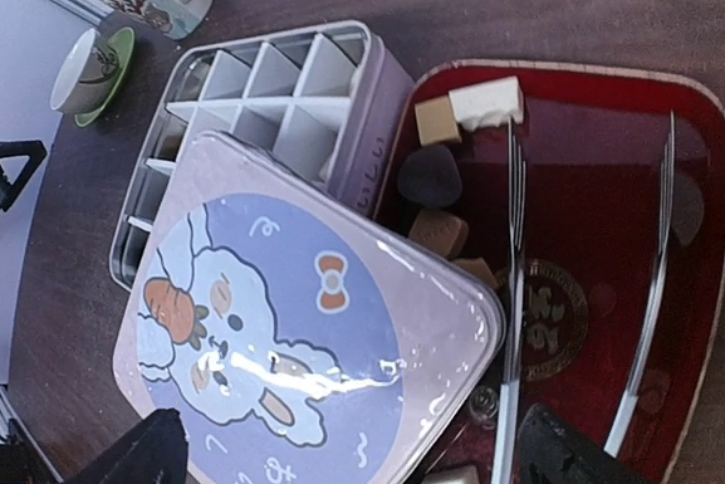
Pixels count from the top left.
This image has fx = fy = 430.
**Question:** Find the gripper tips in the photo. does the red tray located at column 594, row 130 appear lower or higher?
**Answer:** Higher.

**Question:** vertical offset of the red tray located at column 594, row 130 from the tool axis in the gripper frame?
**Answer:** 0.049 meters up.

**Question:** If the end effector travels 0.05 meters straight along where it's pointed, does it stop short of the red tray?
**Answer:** Yes.

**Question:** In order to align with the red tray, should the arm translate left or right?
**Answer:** Right.

